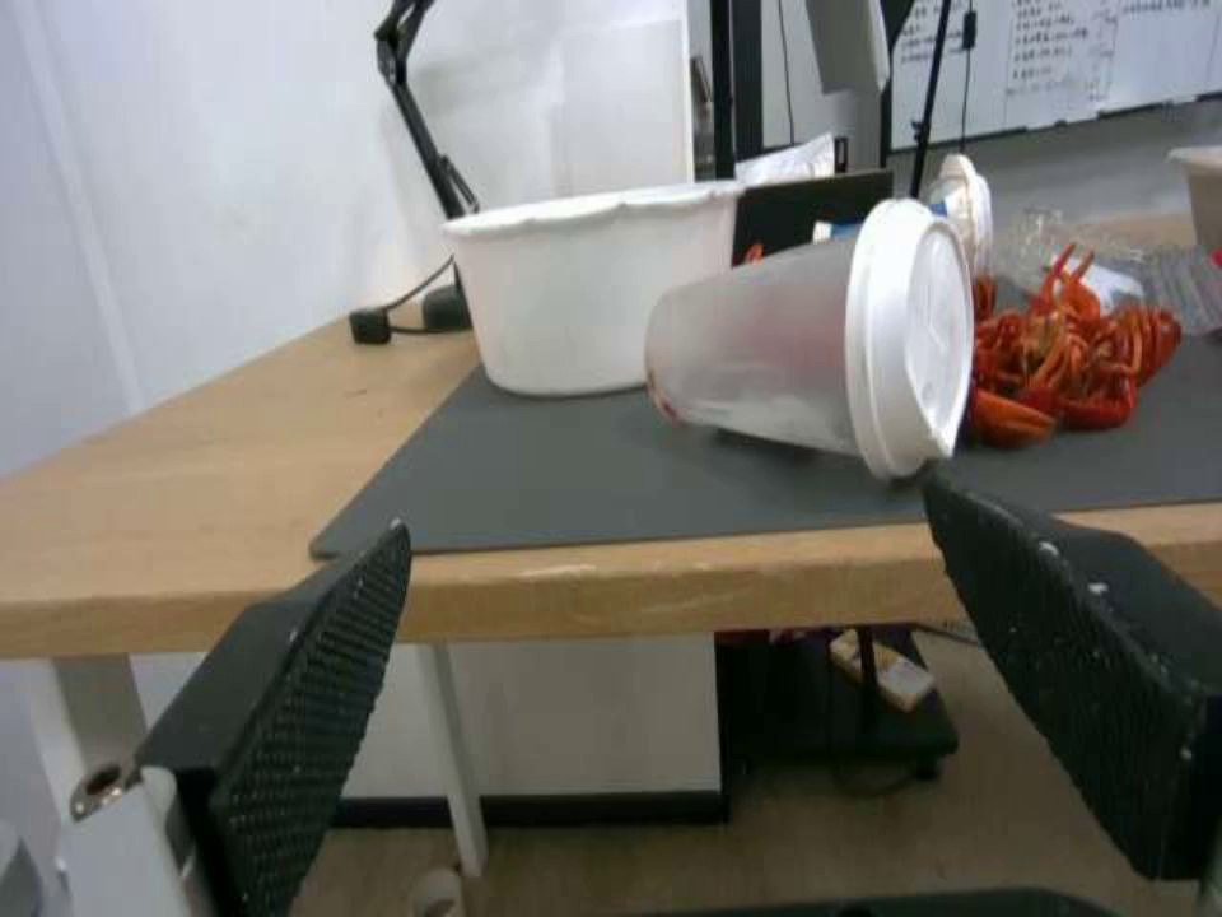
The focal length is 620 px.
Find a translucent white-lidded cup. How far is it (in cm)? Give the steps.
Pixel: (791, 357)
Opposite edges: (696, 282), (973, 361)
Span in pixels = sqrt((973 - 696)**2 + (361 - 282)**2) = 288 px
Actual span ~ 13.2 cm
Depth = focal length * actual span / span in pixels = 620 * 13.2 / 288 = 28.4 cm
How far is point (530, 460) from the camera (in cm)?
34.4
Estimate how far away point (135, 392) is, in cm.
96.8
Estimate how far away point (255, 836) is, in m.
0.072
